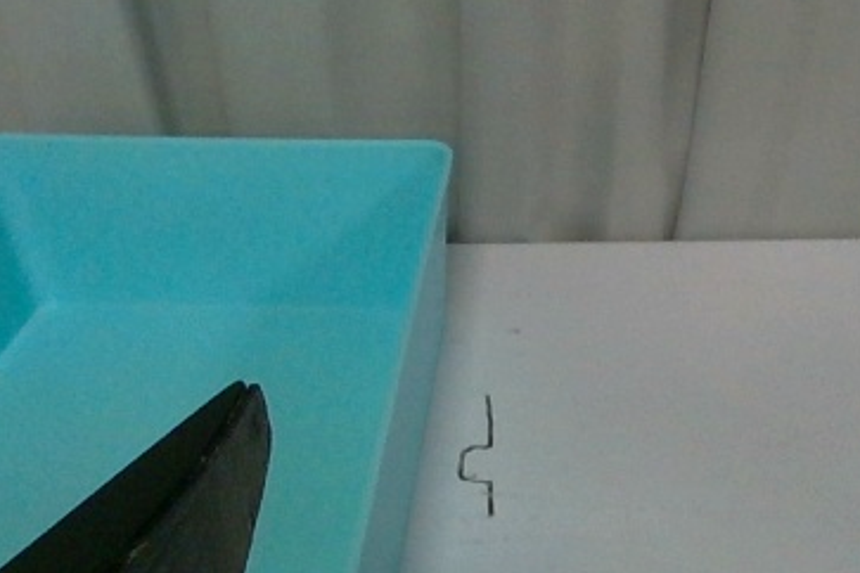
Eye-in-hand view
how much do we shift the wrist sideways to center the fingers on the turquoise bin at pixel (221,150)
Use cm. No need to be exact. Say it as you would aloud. Sixteen centimetres left
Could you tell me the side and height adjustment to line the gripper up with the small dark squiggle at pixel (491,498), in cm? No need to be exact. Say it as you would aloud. Three centimetres left / twenty-five centimetres down
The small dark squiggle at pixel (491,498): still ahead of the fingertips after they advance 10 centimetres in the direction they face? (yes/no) Yes
